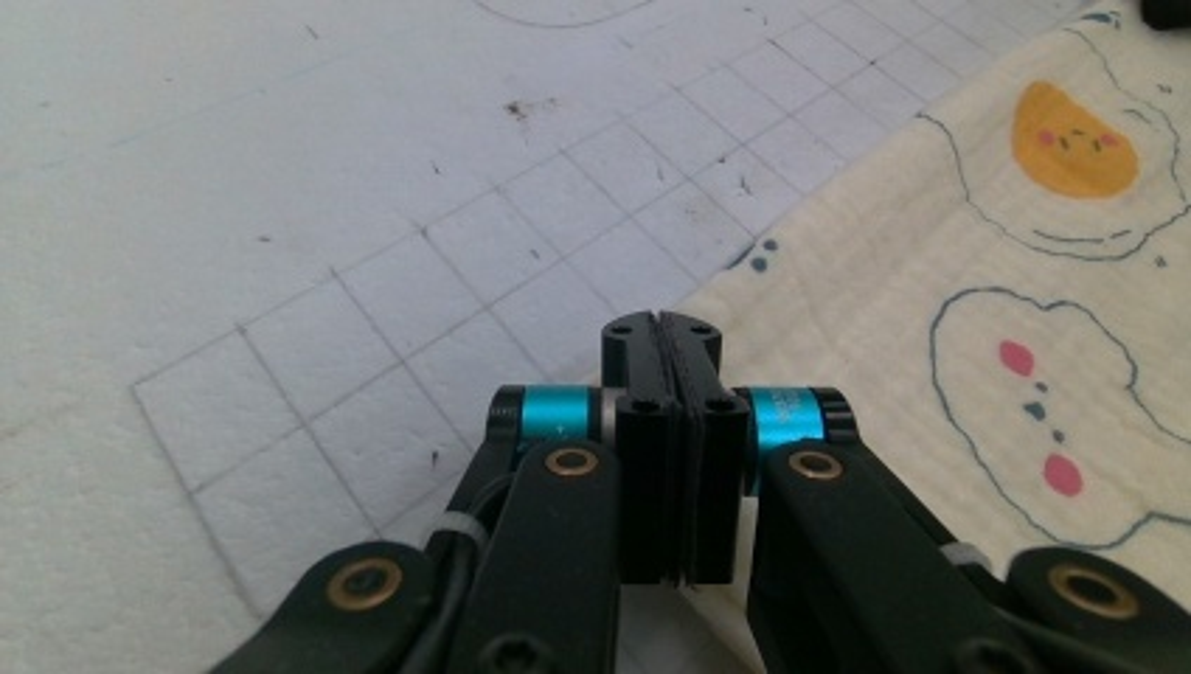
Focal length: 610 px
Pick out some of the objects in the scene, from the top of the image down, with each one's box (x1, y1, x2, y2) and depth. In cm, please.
- cream patterned cloth: [680, 3, 1191, 607]; 14.1 cm
- black object: [216, 315, 1191, 674]; 6.8 cm

